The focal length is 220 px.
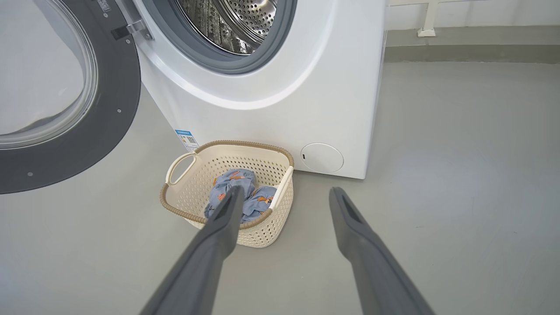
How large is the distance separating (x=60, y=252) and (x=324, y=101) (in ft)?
2.685

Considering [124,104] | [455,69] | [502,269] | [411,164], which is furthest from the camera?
[455,69]

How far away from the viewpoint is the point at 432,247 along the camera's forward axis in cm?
40.4

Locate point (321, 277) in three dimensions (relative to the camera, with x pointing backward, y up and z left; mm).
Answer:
(-408, -226, -82)

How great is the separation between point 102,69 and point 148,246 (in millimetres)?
419

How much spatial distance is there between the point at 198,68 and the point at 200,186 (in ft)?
0.957

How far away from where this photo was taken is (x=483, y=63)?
2.733ft

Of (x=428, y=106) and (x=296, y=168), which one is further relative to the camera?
(x=428, y=106)

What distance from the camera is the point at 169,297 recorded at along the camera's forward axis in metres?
0.051

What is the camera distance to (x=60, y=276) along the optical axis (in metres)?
0.530

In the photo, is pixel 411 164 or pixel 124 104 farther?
pixel 411 164

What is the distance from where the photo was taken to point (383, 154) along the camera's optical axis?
1.957ft

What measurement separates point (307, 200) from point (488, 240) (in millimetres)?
360

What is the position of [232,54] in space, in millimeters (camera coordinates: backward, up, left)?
(-466, 222, 100)

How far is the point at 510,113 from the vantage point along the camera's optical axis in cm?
60.8

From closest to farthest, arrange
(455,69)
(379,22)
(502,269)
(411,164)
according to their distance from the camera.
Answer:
(379,22)
(502,269)
(411,164)
(455,69)

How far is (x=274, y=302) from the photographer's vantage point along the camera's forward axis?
39.3 centimetres

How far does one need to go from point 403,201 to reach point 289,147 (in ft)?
0.940

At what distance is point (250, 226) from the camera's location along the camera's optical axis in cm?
36.2

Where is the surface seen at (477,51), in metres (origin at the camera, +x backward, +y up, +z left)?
(-0.802, 0.411, -0.772)

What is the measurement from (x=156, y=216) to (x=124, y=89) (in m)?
0.350

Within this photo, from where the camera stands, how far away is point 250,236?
15.84 inches

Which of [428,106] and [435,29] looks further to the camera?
[435,29]
